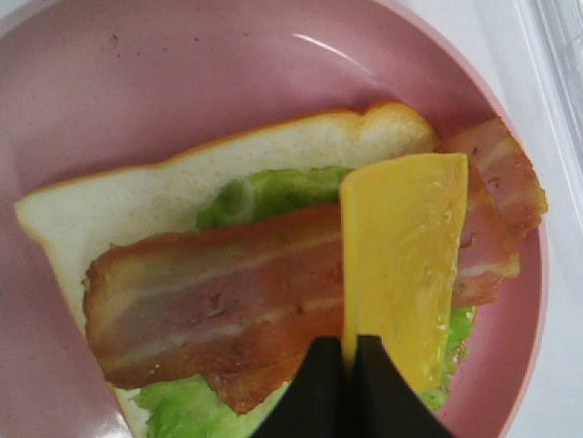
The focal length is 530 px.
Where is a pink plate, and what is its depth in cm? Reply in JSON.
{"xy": [111, 83], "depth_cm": 15.8}
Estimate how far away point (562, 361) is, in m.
0.251
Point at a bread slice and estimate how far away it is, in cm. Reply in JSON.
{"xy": [80, 215], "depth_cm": 14.7}
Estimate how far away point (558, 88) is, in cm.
22.9
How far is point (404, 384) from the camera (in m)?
0.094
